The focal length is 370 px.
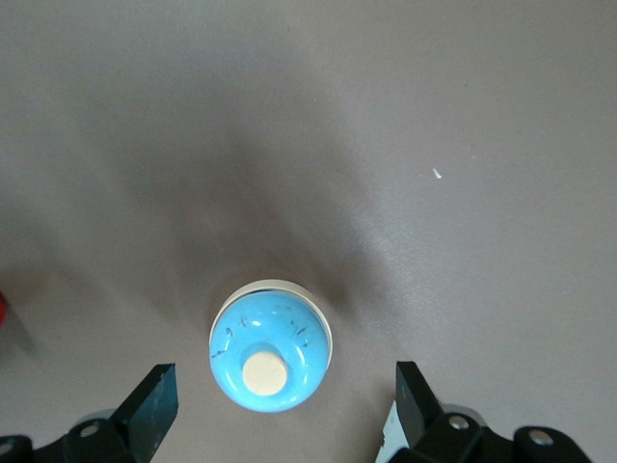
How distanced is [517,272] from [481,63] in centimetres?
10.9

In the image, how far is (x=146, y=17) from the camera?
7.03 inches

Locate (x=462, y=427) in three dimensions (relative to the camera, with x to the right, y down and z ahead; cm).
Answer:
(4.1, 5.3, 10.1)

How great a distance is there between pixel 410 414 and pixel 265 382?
0.062m

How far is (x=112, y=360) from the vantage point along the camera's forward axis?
199 mm

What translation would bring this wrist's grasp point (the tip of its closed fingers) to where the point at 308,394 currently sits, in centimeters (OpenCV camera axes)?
(0.9, 1.4, 0.6)

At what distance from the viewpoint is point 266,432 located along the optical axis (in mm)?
206

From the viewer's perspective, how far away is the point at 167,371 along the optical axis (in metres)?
0.140

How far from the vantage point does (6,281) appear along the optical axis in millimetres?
193

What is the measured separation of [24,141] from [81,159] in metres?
0.029

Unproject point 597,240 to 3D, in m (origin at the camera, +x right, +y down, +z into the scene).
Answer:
(0.151, 0.004, 0.194)

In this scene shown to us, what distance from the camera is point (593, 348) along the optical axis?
20.2cm

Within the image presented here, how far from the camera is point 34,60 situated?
0.180 metres

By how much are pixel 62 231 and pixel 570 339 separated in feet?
0.904

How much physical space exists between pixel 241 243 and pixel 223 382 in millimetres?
67

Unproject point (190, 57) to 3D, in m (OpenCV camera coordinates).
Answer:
(-0.059, -0.086, 0.181)

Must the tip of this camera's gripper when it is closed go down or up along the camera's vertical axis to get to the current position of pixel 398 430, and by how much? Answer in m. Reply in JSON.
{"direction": "down", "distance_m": 0.038}

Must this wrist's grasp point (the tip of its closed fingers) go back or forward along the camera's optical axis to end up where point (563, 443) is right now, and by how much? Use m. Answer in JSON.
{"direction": "back", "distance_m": 0.071}

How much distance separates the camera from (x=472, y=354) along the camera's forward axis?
0.660 ft

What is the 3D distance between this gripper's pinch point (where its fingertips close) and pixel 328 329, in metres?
0.032

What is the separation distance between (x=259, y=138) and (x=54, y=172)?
105mm

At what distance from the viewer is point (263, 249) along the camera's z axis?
0.193 m
